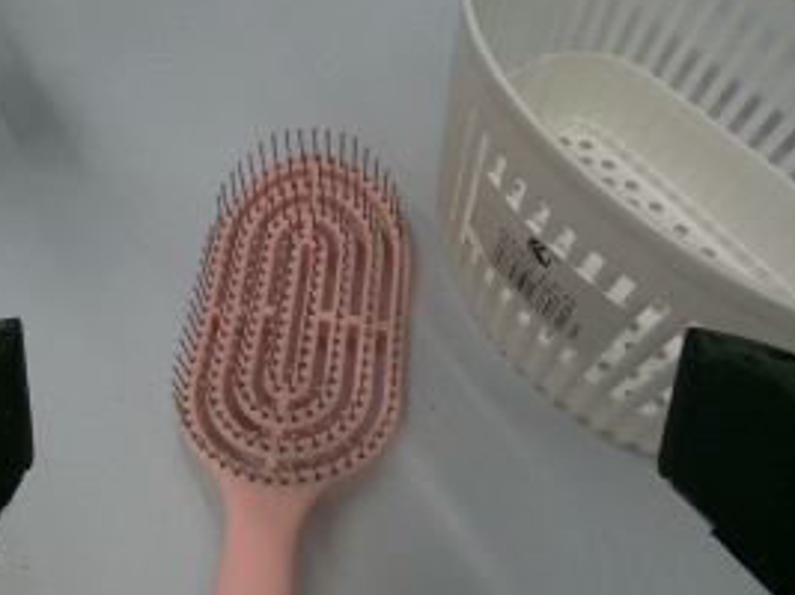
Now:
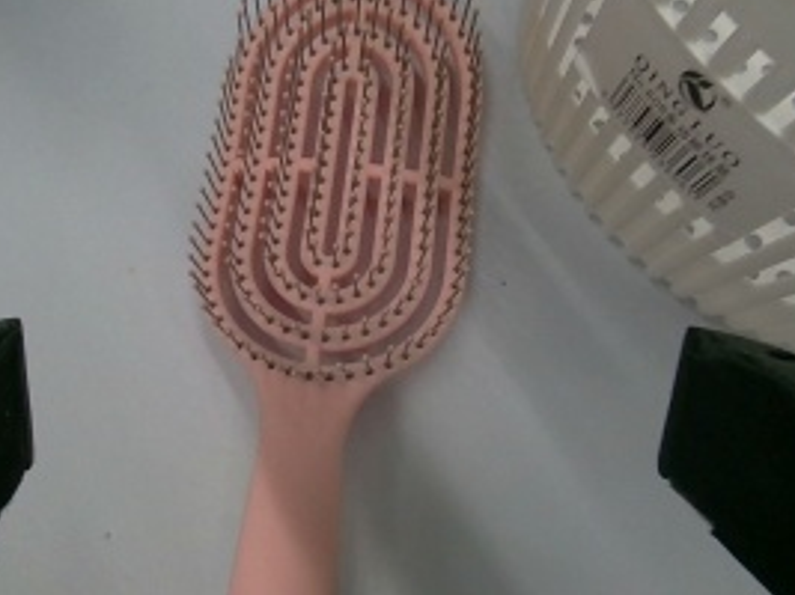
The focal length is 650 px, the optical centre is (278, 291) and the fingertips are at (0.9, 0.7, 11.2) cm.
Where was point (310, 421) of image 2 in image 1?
[269, 517]
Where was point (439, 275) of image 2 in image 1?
[378, 399]
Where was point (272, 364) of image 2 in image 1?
[238, 470]
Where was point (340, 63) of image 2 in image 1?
[297, 233]
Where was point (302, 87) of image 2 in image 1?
[267, 251]
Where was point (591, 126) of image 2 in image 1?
[486, 280]
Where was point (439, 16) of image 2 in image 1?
[373, 199]
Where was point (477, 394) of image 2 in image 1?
[412, 500]
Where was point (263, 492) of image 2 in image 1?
[228, 580]
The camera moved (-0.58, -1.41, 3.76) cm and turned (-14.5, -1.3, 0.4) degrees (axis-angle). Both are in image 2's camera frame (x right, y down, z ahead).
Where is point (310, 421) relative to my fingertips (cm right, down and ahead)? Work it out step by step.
Match in image 1: (269, 517)
Lens distortion: small
With the camera's turn undone = (269, 517) rotated by (14.5, 1.3, -0.4) degrees = (285, 344)
Disparity in y = 344 − 421 = -77 px
Pixels from centre = 344 − 291 = 53 px
Depth = (focal length × move down − pixels from centre × move ahead) / disparity = (650 × (-1.41) − 53 × 3.76) / (-77) = (-916.5 − 199.28) / (-77) = -1115.78 / (-77) = 14.5 cm
Right of the camera = (x − centre x) × depth / focal length = (310 − 278) × 14.5 / 650 = 0.7 cm
Down from the camera = (y − centre y) × depth / focal length = (421 − 291) × 14.5 / 650 = 2.9 cm
From the fingertips = (right, down, depth) − fingertips = (0.7, 2.9, 14.5) − (0.9, 0.7, 11.2) = (-0.2, 2.2, 3.3) cm
Would the fingertips close on that exact spot? no
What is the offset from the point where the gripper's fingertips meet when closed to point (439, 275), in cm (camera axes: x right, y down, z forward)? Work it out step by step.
Match in image 1: (378, 399)
Lens distortion: small
With the camera's turn undone = (378, 399) rotated by (14.5, 1.3, -0.4) degrees = (392, 233)
Disparity in x = 392 − 439 = -47 px
Pixels from centre = 392 − 278 = 114 px
Depth = (focal length × move right − pixels from centre × move ahead) / disparity = (650 × (-0.58) − 114 × 3.76) / (-47) = (-377 − 428.64) / (-47) = -805.64 / (-47) = 17.1 cm
Right of the camera = (x − centre x) × depth / focal length = (439 − 278) × 17.1 / 650 = 4.2 cm
Down from the camera = (y − centre y) × depth / focal length = (275 − 291) × 17.1 / 650 = -0.4 cm
From the fingertips = (right, down, depth) − fingertips = (4.2, -0.4, 17.1) − (0.9, 0.7, 11.2) = (3.3, -1.1, 5.9) cm
Would the fingertips close on that exact spot? no
